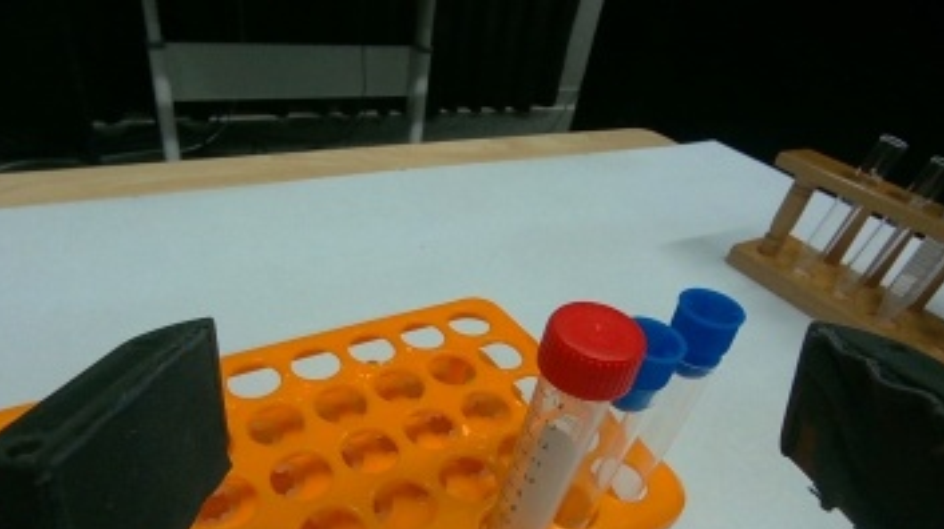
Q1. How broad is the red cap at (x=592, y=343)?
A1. Roughly 2.0 cm.

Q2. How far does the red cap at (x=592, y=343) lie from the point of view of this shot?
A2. Roughly 11.7 cm.

